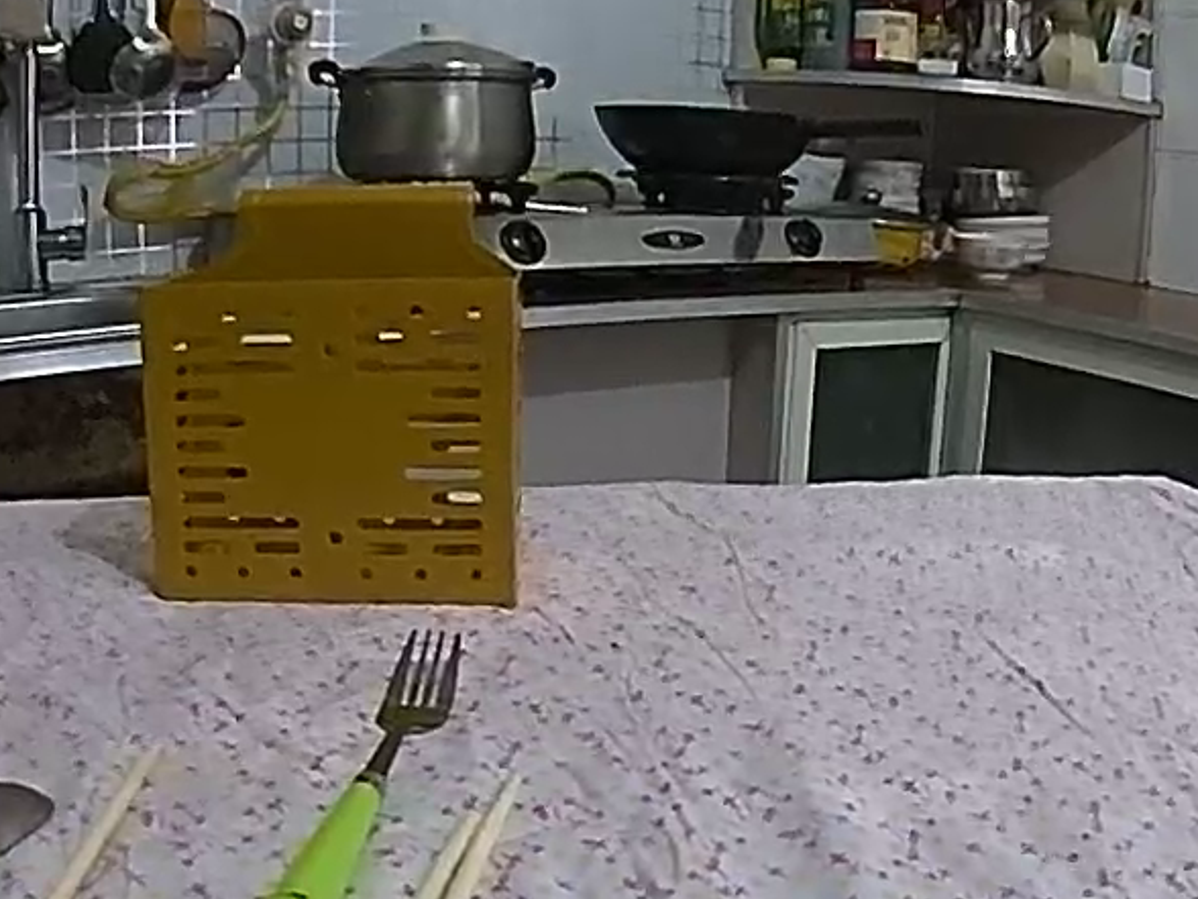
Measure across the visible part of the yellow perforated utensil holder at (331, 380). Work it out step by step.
Physical size ≈ 15.1 cm
Edges: (144, 391), (517, 395)
Size in pixels = sqrt((517 - 144)^2 + (395 - 391)^2) = 373 px
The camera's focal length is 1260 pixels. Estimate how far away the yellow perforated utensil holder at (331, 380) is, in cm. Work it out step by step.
Depth = focal length * physical size / size in pixels = 1260 * 15.1 / 373 = 51.0 cm
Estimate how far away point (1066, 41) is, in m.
1.843
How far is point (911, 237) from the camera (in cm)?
185.4
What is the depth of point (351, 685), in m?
0.424
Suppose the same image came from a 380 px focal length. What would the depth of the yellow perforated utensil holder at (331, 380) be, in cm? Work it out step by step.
Depth = focal length * physical size / size in pixels = 380 * 15.1 / 373 = 15.4 cm
